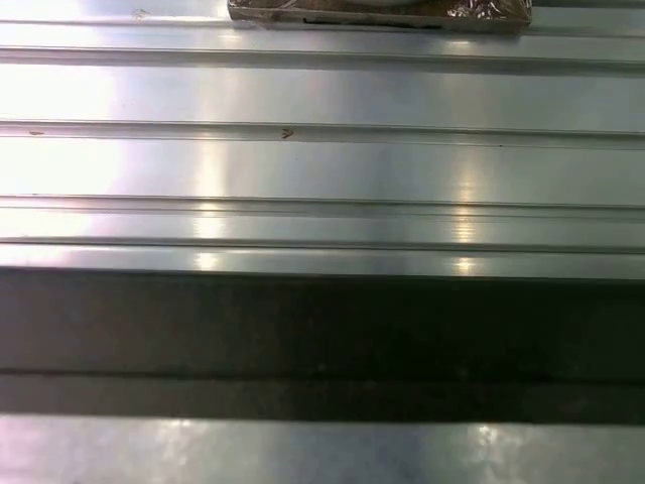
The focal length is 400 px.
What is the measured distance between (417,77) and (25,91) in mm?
207

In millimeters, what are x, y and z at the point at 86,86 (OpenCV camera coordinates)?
(-123, -85, 209)

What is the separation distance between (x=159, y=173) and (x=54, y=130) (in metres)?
0.061

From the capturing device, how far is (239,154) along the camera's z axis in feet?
0.682

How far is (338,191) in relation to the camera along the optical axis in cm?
20.7

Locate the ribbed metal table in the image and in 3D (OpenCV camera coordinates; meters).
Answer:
(323, 162), at (0.002, -0.043, 0.208)

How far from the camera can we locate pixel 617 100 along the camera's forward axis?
212mm

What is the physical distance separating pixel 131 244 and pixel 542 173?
214 millimetres

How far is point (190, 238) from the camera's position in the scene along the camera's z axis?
7.91 inches

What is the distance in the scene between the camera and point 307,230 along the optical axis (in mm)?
203

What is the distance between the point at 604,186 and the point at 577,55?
0.072m

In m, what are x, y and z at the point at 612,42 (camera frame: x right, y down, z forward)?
(0.158, -0.110, 0.213)

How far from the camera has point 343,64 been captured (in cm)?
21.3

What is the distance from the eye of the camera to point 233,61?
211 millimetres

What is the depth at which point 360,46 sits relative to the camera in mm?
213
